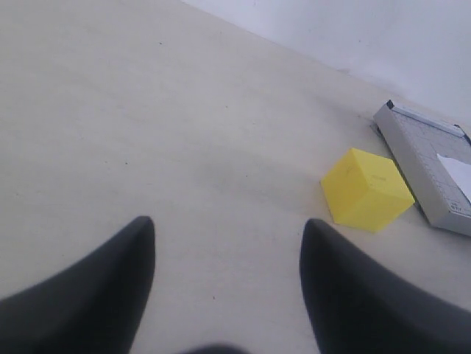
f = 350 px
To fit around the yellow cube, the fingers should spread eighty-five millimetres.
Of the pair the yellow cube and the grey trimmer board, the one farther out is the grey trimmer board.
